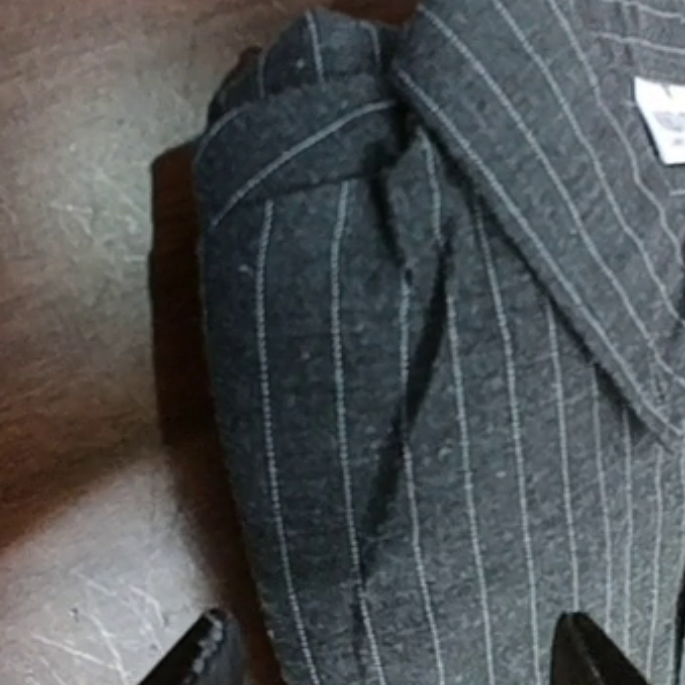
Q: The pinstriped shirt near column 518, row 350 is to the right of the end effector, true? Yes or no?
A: Yes
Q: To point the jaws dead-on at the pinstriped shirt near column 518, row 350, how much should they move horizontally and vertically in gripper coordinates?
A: Right 0.022 meters / up 0.027 meters
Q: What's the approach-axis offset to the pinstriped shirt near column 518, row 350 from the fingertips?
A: 0.045 meters
